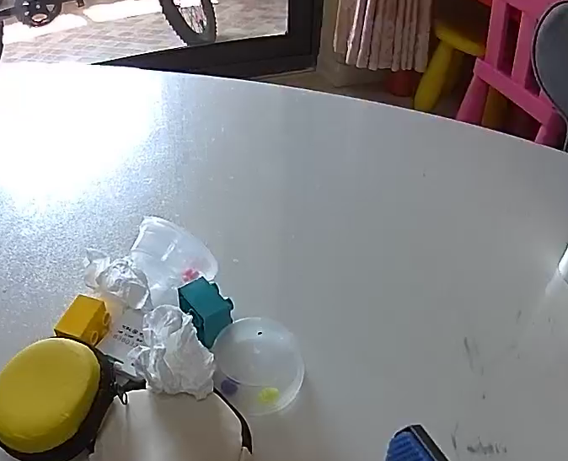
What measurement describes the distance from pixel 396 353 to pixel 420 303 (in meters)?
0.05

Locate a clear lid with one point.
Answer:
(259,366)

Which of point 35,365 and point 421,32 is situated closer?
point 35,365

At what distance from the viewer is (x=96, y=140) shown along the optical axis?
0.50 metres

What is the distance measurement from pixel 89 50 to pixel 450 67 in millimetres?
1277

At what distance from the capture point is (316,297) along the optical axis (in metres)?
0.36

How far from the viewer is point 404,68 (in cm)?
147.7

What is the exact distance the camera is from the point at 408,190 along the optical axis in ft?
1.53

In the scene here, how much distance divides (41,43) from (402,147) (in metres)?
1.88

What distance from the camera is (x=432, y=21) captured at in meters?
1.39

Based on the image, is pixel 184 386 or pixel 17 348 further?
pixel 17 348

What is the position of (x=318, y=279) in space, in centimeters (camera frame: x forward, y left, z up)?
(37.6, -2.6, -3.5)

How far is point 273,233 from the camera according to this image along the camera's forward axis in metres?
0.41

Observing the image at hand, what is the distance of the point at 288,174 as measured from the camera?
471 mm

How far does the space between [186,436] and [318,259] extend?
0.18 metres

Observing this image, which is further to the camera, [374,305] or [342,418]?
[374,305]

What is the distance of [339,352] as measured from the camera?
0.33 meters

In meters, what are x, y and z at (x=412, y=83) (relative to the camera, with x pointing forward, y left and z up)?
(1.566, -0.418, 0.464)
